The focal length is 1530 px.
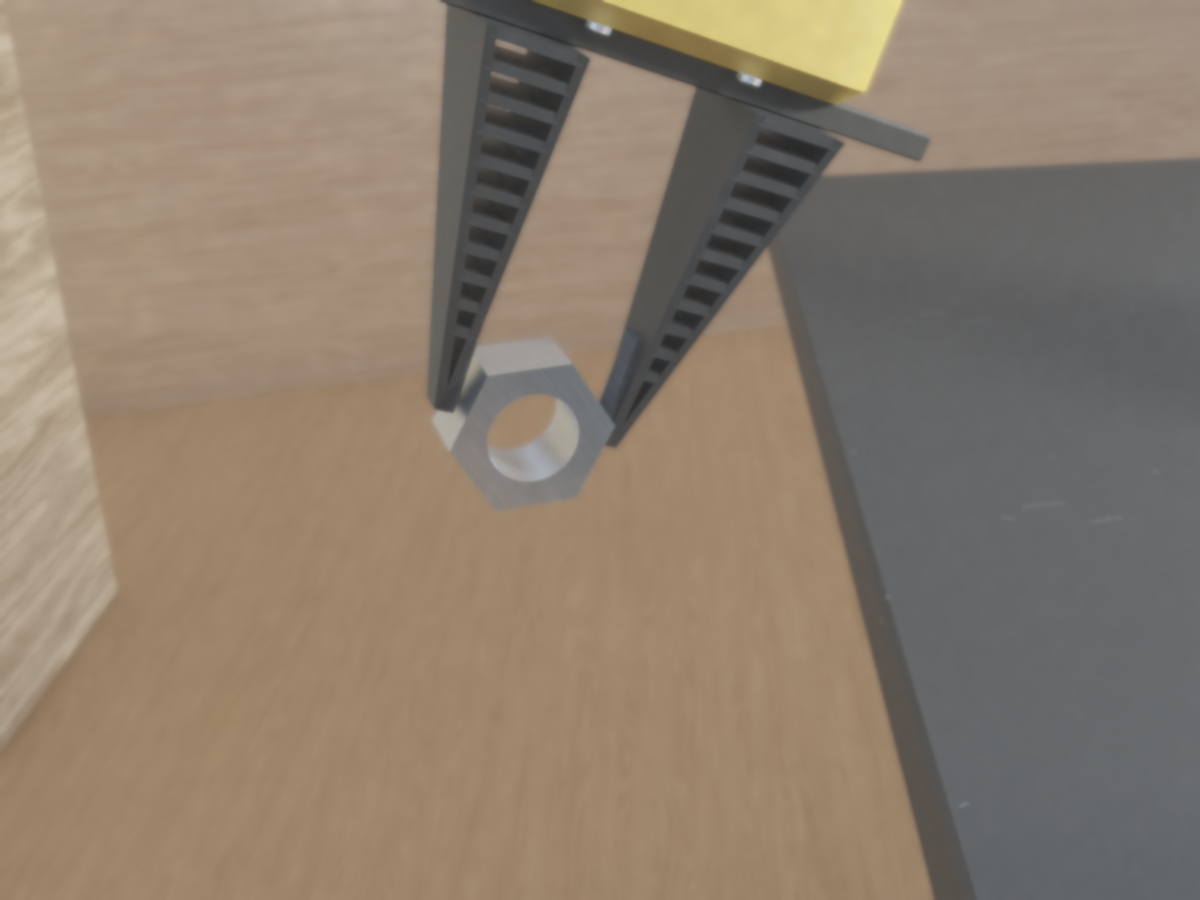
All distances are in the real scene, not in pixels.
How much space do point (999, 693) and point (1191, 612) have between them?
0.229 ft

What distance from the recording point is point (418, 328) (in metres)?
2.690

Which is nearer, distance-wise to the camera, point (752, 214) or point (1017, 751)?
point (752, 214)

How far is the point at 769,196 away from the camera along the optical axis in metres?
0.325

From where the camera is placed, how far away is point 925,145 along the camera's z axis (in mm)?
332

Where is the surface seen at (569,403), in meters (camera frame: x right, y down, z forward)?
(-0.007, -0.010, 0.327)

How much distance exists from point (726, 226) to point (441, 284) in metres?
0.060

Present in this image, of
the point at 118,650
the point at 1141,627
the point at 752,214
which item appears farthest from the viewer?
the point at 118,650

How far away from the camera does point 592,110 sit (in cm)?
263.3

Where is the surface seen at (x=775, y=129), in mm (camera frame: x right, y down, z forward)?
(35, -64, 307)

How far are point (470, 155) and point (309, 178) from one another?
7.680 ft

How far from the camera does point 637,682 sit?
1676mm

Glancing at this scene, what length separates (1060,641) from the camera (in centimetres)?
39.7

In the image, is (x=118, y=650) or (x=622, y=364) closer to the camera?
(x=622, y=364)

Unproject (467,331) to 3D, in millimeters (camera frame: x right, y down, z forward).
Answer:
(-27, -24, 314)

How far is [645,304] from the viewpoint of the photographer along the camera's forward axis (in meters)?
0.333

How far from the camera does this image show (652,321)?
0.329m

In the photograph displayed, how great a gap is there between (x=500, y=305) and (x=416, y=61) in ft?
1.464

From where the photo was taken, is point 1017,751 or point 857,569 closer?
point 1017,751

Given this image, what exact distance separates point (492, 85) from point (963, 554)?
8.71 inches

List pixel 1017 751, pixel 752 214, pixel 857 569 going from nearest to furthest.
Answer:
1. pixel 752 214
2. pixel 1017 751
3. pixel 857 569

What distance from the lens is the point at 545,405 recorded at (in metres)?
2.522
